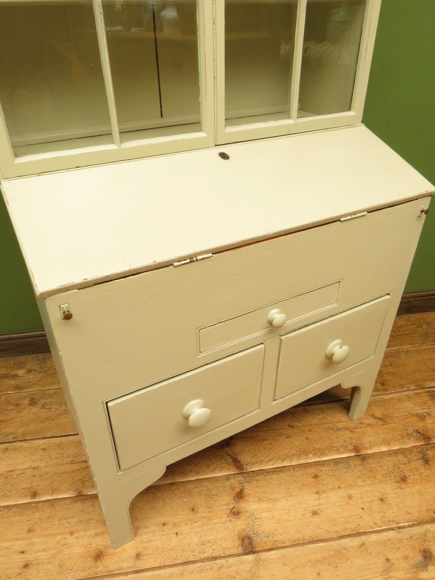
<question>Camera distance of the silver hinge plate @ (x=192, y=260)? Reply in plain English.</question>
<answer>The range from the camera to the silver hinge plate @ (x=192, y=260) is 107.9 cm.</answer>
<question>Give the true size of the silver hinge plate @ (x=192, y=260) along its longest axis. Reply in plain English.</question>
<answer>Lengthwise, the silver hinge plate @ (x=192, y=260) comes in at around 7.5 cm.</answer>
